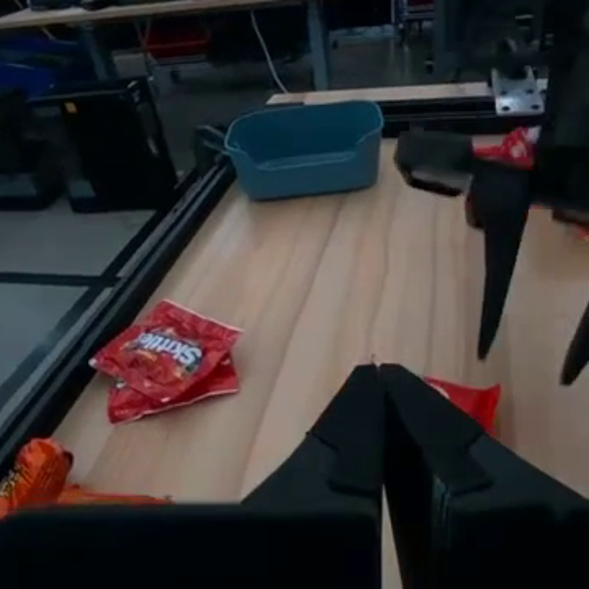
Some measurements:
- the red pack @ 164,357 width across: 9 centimeters.
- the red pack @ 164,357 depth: 34 centimeters.
